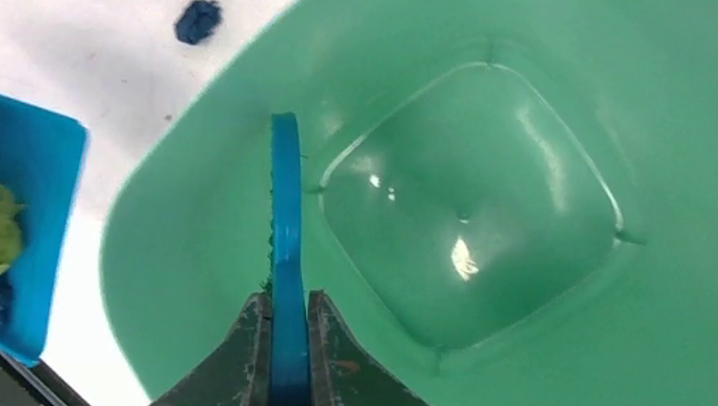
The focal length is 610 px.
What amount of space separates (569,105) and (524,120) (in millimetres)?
29

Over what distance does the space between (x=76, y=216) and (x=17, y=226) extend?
19.9 centimetres

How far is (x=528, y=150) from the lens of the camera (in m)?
0.405

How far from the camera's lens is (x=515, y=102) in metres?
0.400

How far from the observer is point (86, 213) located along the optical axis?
0.460m

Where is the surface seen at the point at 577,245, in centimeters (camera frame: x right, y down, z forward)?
(14.0, 2.8, 40.8)

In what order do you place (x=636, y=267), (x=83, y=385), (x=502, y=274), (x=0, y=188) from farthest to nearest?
(x=83, y=385)
(x=502, y=274)
(x=636, y=267)
(x=0, y=188)

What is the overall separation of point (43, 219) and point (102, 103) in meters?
0.197

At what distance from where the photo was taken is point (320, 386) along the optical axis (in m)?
0.088

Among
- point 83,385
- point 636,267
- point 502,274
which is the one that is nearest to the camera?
point 636,267

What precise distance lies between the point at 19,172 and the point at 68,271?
8.47 inches

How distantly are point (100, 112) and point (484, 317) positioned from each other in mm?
322

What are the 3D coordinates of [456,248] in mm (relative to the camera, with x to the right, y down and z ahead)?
(65, 32, 423)

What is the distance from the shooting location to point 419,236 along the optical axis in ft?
1.397

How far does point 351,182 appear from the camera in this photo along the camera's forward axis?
0.425 metres

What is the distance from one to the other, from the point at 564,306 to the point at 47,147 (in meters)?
0.325

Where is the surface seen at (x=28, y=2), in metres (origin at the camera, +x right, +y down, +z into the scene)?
(-0.254, -0.155, 0.448)

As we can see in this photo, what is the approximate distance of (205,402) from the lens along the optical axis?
0.077m

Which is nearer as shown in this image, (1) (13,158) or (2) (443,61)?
(1) (13,158)

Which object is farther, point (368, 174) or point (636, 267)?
point (368, 174)

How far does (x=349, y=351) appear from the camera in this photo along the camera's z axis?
0.101 metres

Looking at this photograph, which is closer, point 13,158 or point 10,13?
point 13,158

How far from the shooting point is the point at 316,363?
0.320 feet
